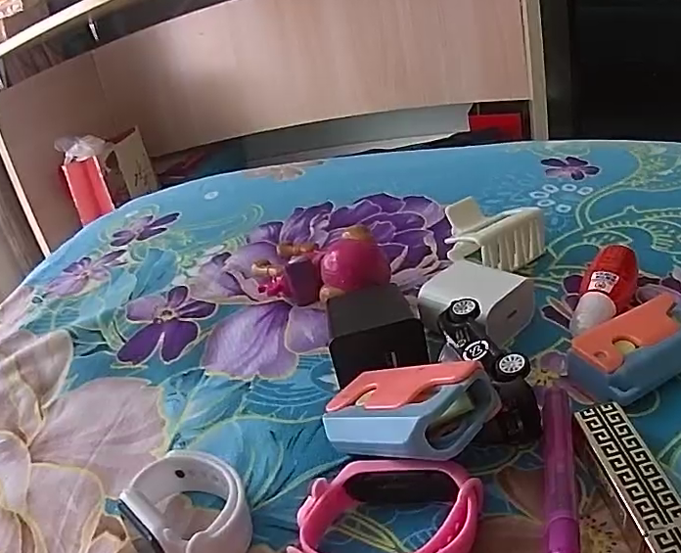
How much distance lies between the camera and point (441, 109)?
1566mm

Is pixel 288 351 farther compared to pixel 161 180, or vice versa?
pixel 161 180

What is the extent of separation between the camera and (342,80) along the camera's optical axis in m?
1.546

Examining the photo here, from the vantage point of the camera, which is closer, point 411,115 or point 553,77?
point 553,77

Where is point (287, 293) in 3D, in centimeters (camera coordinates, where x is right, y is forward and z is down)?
(-3.1, 35.1, 0.9)

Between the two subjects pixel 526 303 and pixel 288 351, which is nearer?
pixel 526 303

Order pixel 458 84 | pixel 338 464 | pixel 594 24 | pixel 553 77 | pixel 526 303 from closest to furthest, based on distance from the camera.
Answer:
pixel 338 464, pixel 526 303, pixel 594 24, pixel 553 77, pixel 458 84

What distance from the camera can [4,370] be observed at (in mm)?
356

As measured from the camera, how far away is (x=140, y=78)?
1.646 metres

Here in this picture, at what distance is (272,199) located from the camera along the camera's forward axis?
51.3cm

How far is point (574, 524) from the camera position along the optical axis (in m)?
0.163

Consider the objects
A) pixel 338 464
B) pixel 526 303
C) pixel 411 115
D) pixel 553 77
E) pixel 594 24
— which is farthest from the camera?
pixel 411 115

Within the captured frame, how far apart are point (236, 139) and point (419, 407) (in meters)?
1.724

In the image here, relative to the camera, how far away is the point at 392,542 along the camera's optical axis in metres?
0.189

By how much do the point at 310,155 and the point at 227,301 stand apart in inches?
56.96

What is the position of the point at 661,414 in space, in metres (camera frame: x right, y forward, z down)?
(0.131, 0.215, 0.052)

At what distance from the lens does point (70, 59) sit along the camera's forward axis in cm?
154.5

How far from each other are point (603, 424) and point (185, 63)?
164.6cm

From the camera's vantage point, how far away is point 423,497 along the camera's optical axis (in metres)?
0.197

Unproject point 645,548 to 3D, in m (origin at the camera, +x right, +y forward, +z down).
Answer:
(0.094, 0.154, 0.081)

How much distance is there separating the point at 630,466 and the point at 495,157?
34.5 cm

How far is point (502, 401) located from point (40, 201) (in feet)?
4.905

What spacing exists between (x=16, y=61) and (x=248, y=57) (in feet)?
2.155
